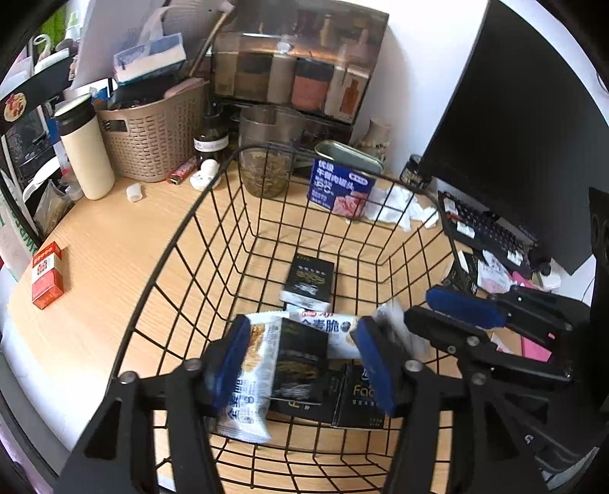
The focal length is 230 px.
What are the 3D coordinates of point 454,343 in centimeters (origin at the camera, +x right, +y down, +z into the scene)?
(7.8, 4.3, 9.5)

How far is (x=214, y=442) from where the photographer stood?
0.487 ft

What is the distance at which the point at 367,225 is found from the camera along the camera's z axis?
1.118 feet

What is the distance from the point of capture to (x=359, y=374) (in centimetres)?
18.6

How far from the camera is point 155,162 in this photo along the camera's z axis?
0.29 metres

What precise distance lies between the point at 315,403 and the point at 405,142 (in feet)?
1.55

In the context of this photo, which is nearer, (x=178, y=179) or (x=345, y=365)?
(x=345, y=365)

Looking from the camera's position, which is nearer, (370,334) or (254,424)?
(370,334)

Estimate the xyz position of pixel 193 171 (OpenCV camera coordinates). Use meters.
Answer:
(-0.181, -0.146, 0.344)

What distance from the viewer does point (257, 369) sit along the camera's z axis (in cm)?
16.0

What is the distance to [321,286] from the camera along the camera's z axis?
8.93 inches

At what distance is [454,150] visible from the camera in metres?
0.25

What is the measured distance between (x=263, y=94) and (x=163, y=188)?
21.1 cm

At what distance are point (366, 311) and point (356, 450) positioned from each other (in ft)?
0.51

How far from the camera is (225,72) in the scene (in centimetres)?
25.7

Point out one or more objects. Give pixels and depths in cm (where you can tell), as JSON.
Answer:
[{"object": "wooden desk", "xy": [113, 243], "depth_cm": 24.1}, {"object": "blue luncheon-meat tin", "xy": [342, 182], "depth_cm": 29.2}, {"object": "black tissue pack", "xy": [300, 360], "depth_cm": 17.5}, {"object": "glass jar", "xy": [270, 160]}]

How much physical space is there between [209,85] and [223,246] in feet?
0.87

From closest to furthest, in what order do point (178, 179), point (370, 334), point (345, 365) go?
point (370, 334) → point (345, 365) → point (178, 179)
